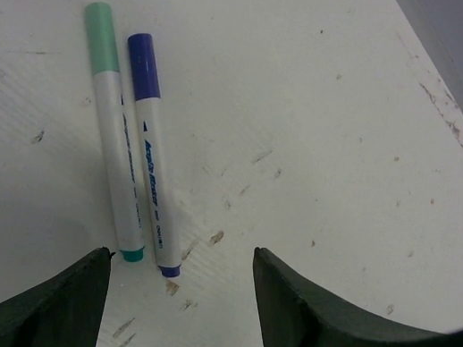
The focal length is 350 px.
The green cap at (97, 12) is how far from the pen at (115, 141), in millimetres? Just about 59mm.
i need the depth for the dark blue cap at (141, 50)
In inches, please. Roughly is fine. Approximately 7in.
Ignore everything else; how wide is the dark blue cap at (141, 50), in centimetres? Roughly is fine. Something like 1cm.
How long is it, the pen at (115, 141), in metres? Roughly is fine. close to 0.12m
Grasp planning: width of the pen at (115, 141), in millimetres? The pen at (115, 141): about 13mm.
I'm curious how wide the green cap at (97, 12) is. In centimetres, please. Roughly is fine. About 1cm.
